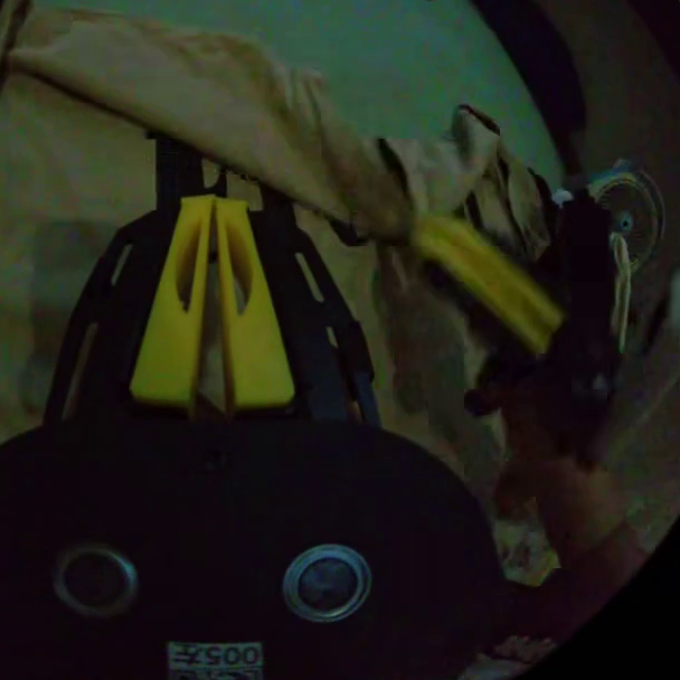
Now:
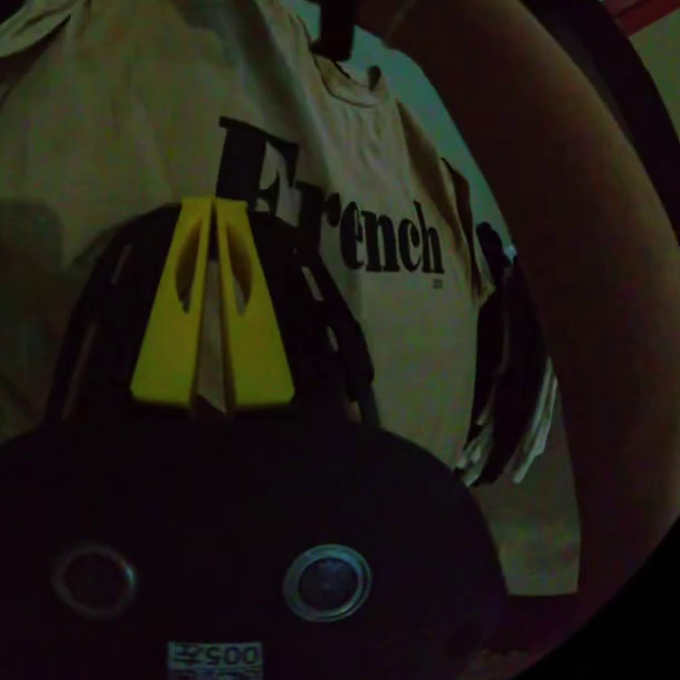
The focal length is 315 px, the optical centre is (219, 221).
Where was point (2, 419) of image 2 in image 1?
out of view
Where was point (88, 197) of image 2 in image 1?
[39, 213]
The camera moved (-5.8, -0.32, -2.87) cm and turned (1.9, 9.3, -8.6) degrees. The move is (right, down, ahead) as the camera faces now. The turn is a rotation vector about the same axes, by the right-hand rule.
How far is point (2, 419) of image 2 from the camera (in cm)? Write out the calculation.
Same point in image 1: out of view, so can't triangulate
Depth ≈ 13.3 cm
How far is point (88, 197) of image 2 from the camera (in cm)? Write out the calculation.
Same point in image 1: (39, 213)
Lens distortion: too large to triangulate
Depth ≈ 19.0 cm
